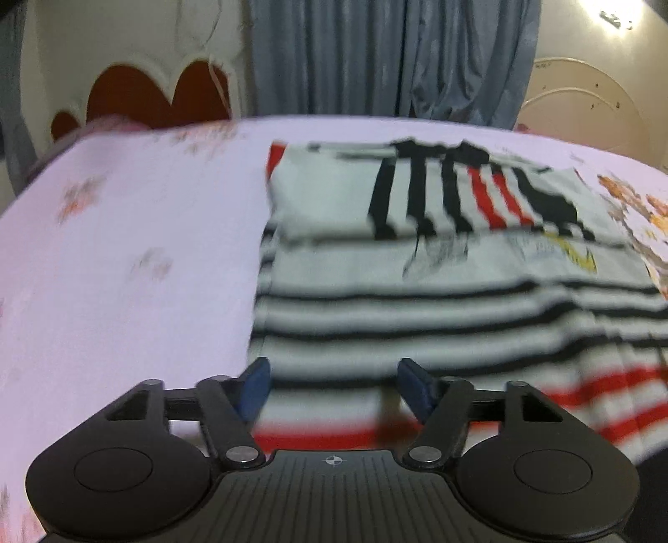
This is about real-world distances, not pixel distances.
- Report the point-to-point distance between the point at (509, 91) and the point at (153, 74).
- 70.2 inches.
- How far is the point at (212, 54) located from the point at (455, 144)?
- 54.3 inches.
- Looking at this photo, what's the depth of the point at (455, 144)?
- 17.2 inches.
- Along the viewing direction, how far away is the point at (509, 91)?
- 44.8 inches.
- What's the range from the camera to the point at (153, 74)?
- 44.1 inches.
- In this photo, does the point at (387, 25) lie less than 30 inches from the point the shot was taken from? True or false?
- False.
